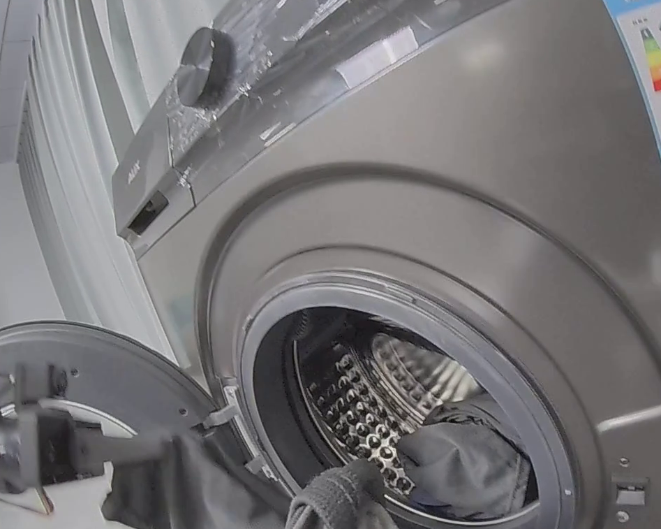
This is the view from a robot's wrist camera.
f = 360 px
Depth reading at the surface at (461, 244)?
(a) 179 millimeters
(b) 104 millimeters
(a) 179 millimeters
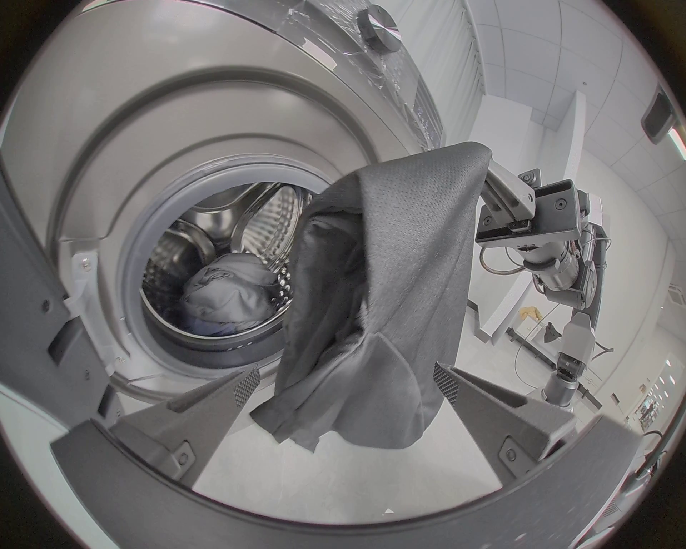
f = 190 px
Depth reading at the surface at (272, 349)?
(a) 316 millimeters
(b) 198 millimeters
(a) 316 millimeters
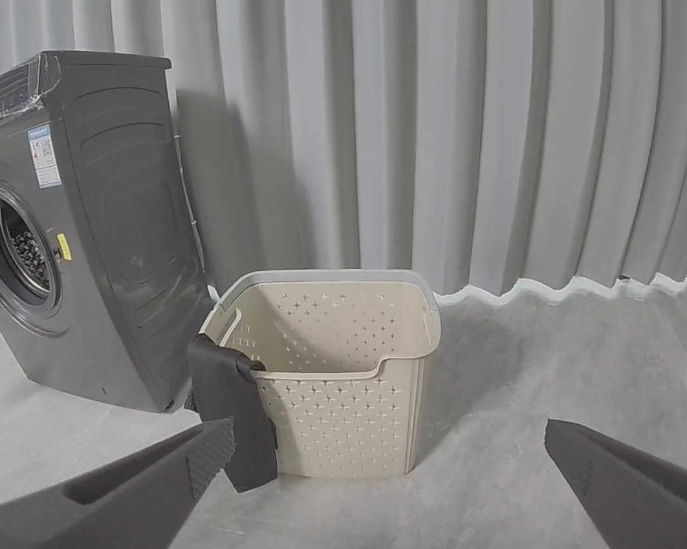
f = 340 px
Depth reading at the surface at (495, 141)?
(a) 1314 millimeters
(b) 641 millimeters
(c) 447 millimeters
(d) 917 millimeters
(d) 917 millimeters
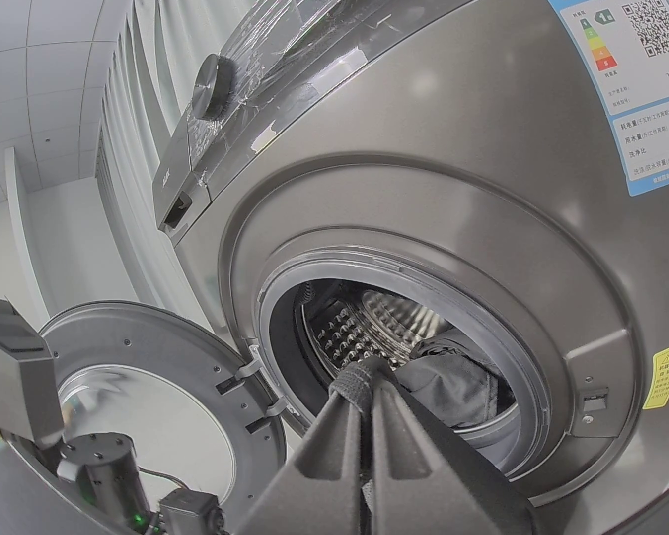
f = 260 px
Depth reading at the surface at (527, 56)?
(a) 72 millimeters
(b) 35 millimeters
(a) 72 millimeters
